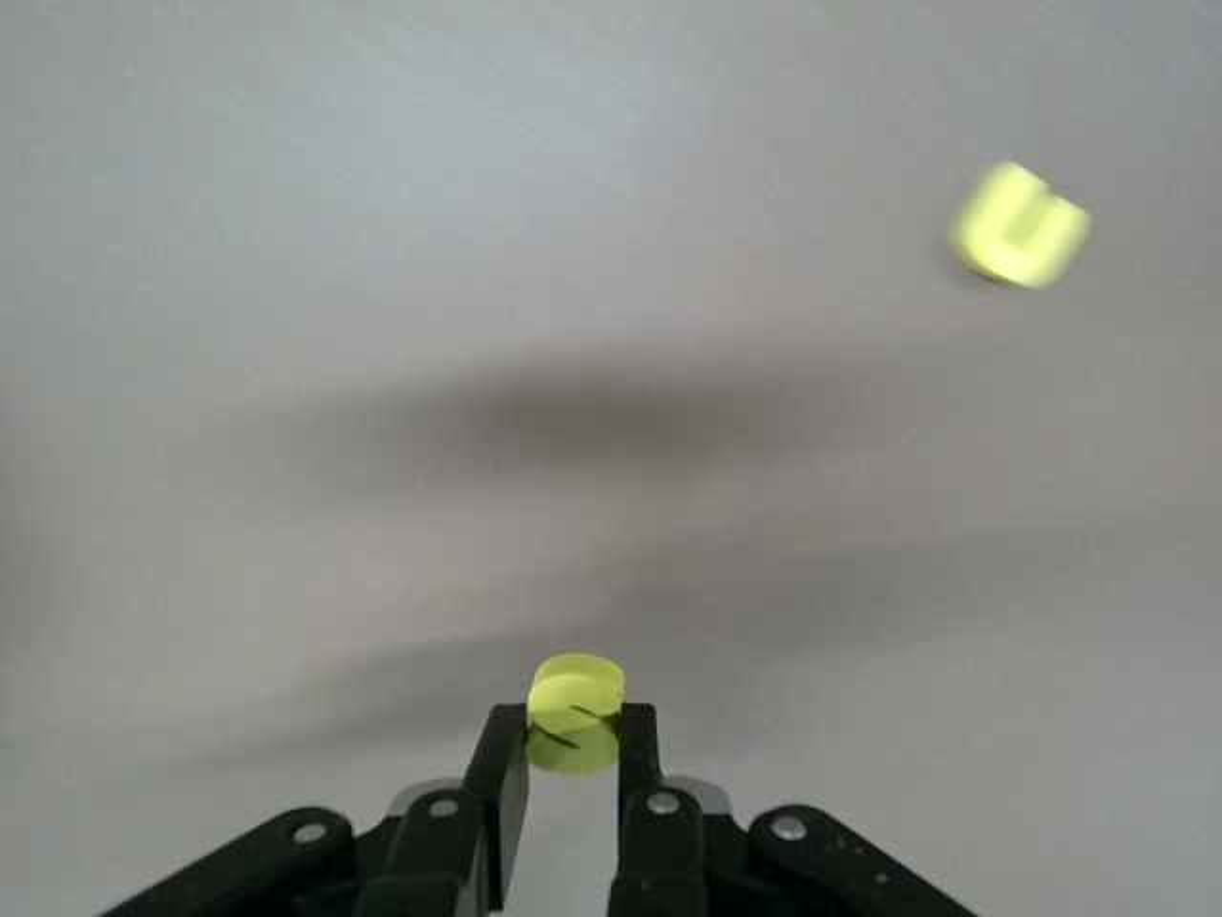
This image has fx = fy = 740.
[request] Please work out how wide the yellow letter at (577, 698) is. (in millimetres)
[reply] About 18 millimetres.
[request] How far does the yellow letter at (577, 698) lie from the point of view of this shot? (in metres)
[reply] Somewhere near 0.146 metres.
